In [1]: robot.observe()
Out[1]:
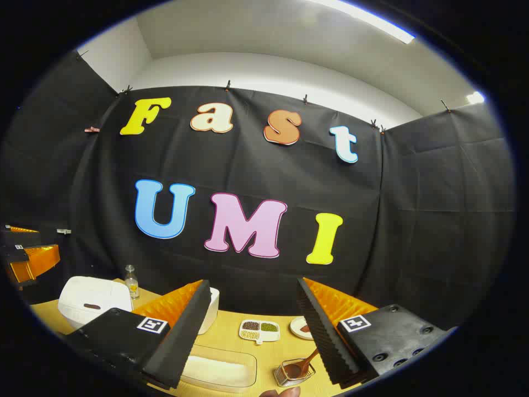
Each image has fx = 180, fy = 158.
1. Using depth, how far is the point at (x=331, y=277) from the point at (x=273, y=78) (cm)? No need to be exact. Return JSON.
{"result_cm": 149}
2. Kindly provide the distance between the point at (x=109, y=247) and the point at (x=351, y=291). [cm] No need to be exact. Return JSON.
{"result_cm": 141}
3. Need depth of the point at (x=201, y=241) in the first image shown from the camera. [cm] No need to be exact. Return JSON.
{"result_cm": 76}
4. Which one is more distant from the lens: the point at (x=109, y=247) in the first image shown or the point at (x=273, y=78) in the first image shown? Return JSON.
{"result": "point at (x=273, y=78) in the first image shown"}
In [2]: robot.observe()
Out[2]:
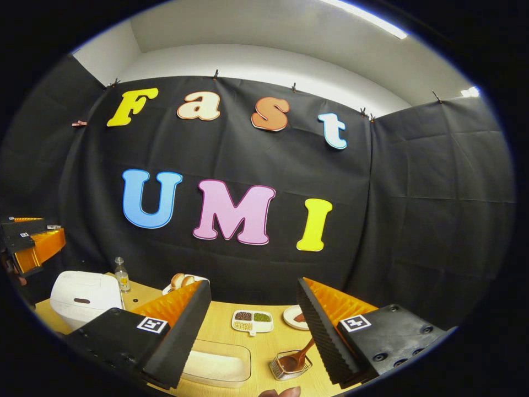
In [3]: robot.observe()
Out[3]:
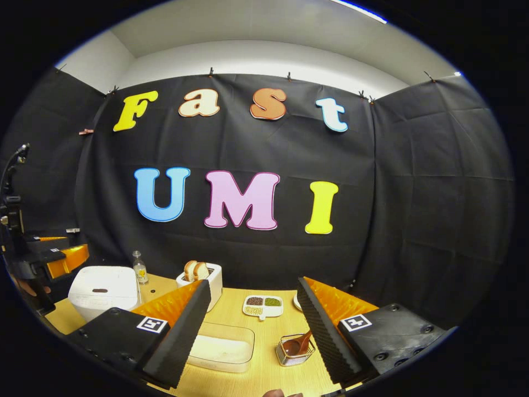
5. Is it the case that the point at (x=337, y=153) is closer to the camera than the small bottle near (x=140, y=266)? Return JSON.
{"result": false}
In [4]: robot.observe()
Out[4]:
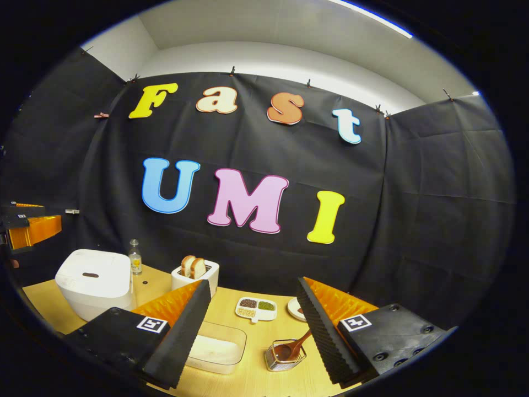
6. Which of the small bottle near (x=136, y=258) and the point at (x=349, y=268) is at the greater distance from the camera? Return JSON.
{"result": "point at (x=349, y=268)"}
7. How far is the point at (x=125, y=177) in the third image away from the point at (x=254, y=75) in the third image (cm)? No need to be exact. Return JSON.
{"result_cm": 102}
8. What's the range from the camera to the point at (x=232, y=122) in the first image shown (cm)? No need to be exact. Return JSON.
{"result_cm": 86}
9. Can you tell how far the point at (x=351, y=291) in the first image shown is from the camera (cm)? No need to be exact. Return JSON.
{"result_cm": 83}
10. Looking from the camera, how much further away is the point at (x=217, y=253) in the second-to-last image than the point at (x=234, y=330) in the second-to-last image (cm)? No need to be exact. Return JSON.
{"result_cm": 40}
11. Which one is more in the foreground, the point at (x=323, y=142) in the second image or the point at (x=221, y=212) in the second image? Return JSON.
{"result": "point at (x=221, y=212) in the second image"}
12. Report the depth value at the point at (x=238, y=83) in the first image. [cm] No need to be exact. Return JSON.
{"result_cm": 93}
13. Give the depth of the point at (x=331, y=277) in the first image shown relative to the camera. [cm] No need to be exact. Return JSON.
{"result_cm": 82}
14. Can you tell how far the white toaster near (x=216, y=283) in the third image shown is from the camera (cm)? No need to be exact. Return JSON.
{"result_cm": 61}
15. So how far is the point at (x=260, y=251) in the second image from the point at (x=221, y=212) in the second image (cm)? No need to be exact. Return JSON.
{"result_cm": 28}
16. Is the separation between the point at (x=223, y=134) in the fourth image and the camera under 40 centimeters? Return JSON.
{"result": false}
